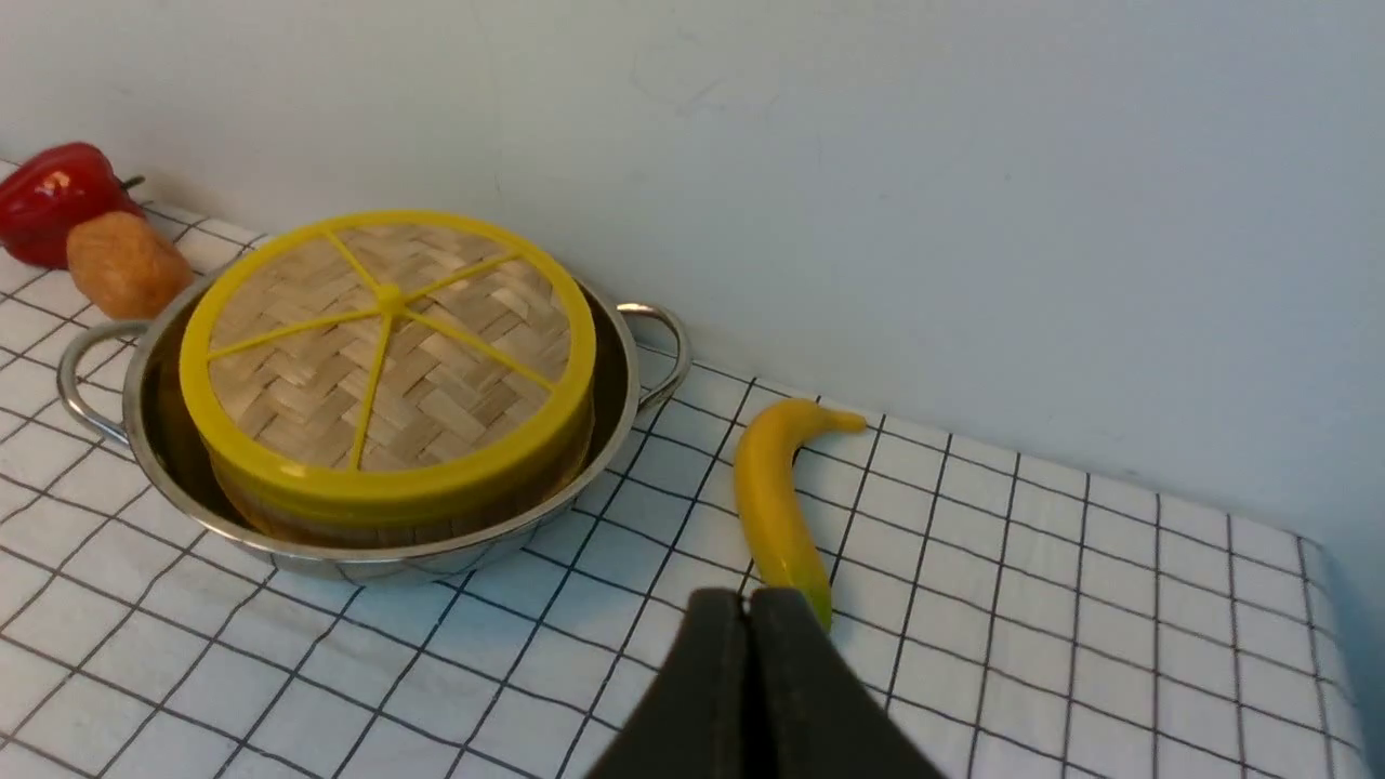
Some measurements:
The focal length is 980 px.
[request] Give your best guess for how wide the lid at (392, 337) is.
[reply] 21.9 cm
